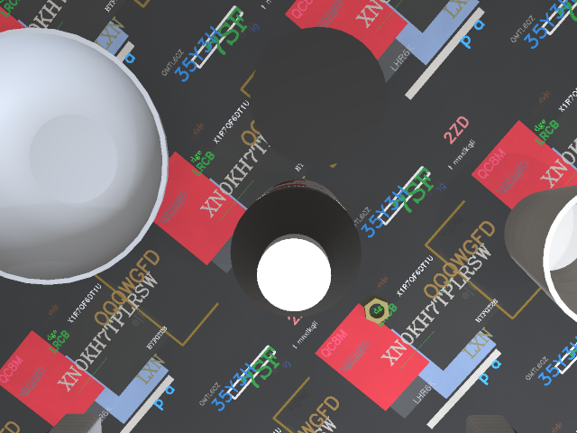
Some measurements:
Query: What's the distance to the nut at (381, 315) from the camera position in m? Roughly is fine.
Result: About 0.38m from the camera.
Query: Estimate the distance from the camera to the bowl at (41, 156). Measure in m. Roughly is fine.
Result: Maybe 0.37m.
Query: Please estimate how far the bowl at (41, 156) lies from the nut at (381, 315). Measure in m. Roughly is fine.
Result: About 0.26m apart.
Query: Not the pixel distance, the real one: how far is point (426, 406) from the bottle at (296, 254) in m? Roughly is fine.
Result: Just about 0.23m.
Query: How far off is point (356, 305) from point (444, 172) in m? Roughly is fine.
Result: 0.11m
